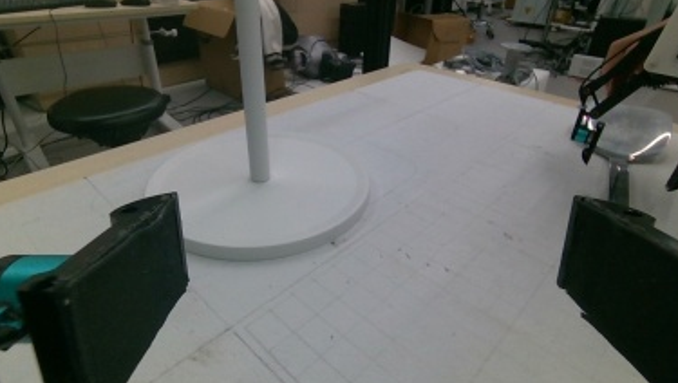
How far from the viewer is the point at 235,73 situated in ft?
7.465

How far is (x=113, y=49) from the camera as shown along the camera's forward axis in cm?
173.5

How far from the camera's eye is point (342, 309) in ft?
0.844

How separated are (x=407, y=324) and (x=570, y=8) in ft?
17.132

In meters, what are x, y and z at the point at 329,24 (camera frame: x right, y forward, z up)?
(-0.077, 3.245, 1.392)

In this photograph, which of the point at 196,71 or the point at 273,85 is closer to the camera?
the point at 273,85

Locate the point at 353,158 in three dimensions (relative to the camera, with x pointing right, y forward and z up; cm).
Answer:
(1.5, 41.6, 3.5)

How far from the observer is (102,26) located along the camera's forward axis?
1821 mm

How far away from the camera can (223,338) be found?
23.6 centimetres

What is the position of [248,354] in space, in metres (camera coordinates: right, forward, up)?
(-0.053, 0.227, -0.095)

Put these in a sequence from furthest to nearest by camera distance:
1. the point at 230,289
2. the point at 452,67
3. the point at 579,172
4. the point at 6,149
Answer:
the point at 452,67 > the point at 6,149 > the point at 579,172 > the point at 230,289

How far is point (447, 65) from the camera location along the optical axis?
2.392m

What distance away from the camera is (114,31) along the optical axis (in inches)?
73.57

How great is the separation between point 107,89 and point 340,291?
124.4cm

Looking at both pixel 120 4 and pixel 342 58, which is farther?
pixel 342 58

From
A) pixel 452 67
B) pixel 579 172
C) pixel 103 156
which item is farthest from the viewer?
pixel 452 67

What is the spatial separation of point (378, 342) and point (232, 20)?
211.3 centimetres

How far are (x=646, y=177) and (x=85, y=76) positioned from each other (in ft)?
6.610

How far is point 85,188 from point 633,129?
626 millimetres

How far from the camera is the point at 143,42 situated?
175.5 cm

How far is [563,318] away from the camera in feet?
0.843

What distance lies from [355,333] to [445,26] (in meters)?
2.794

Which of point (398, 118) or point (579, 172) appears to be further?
point (398, 118)
